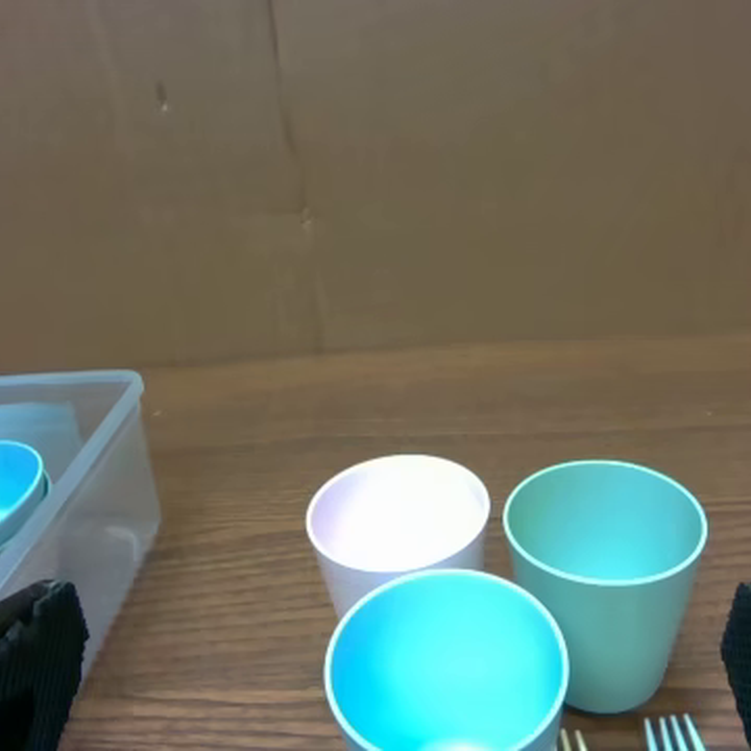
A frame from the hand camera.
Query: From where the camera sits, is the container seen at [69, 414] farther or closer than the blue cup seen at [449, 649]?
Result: farther
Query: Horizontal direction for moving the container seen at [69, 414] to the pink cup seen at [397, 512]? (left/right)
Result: right
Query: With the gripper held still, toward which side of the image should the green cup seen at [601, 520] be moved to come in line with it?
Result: left
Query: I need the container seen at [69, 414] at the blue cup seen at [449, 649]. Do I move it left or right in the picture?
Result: right
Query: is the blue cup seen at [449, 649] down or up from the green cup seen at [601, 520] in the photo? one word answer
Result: down
